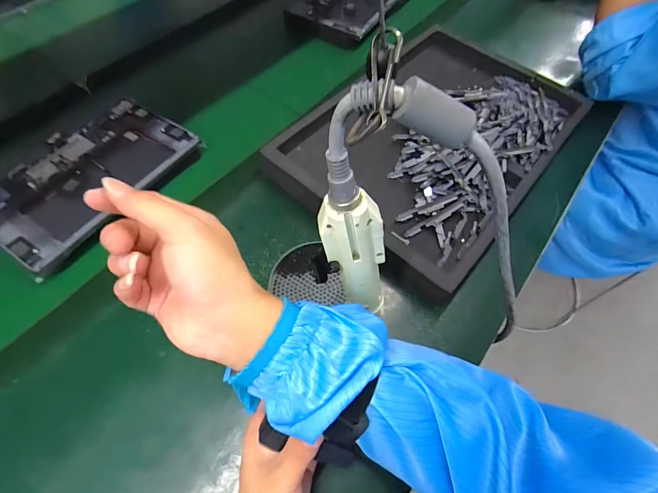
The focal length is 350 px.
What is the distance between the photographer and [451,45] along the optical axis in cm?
58.8

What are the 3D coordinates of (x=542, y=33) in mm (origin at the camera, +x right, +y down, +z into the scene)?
(424, -422, 694)

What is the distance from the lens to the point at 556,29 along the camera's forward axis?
0.703 meters

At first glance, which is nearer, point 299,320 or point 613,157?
point 299,320

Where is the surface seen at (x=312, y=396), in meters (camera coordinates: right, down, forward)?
(-0.009, 0.086, 0.201)

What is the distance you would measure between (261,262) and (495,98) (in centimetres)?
41.1

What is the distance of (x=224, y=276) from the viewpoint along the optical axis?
0.660 ft

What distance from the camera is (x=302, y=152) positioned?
0.482 m

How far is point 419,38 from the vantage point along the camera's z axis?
0.612m

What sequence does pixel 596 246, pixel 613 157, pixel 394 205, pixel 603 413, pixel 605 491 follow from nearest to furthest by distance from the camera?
pixel 605 491
pixel 394 205
pixel 613 157
pixel 596 246
pixel 603 413

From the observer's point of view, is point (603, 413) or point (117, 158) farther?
point (603, 413)

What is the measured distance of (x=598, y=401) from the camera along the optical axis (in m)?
1.080

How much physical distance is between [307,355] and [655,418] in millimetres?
1282

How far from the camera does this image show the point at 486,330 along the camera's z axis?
0.386 metres

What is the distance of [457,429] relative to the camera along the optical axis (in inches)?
8.80

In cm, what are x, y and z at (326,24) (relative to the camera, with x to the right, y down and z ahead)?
(-0.5, -40.7, 64.2)

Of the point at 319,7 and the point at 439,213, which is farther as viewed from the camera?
the point at 319,7

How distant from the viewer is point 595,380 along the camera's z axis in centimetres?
108.5

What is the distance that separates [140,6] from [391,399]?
95.2 cm

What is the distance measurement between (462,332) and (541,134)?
304 mm

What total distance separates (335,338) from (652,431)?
1290 mm

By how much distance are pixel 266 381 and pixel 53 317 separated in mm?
306

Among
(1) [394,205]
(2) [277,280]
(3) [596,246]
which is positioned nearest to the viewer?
(2) [277,280]
